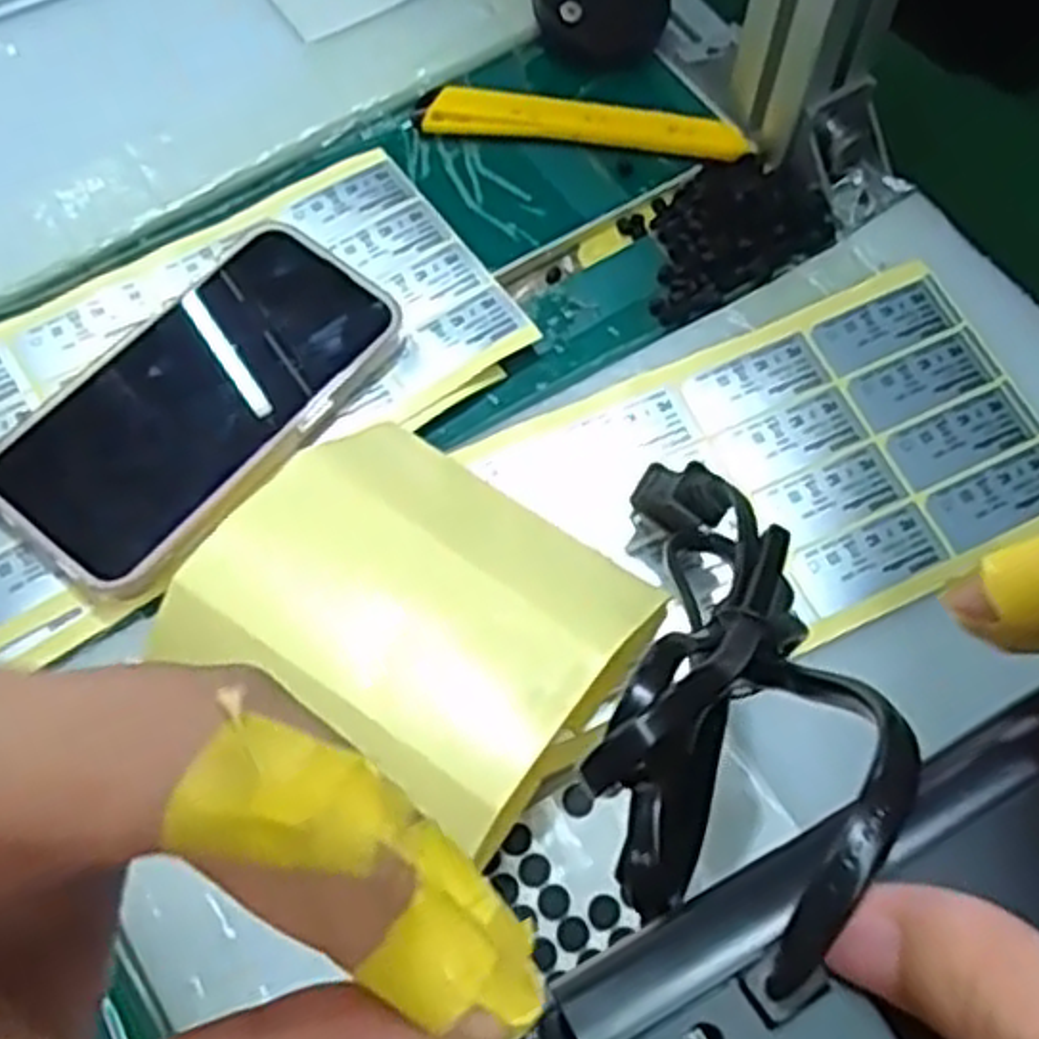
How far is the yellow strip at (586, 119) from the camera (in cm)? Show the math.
Endpoints: (418, 111), (750, 141)
Physical size ≈ 14.0 cm
Size in pixels = √((750 − 418)² + (141 − 111)²) = 333 px
Focal length ≈ 1130 px
Distance = focal length × physical size / size in pixels = 1130 × 14.0 / 333 = 47.5 cm
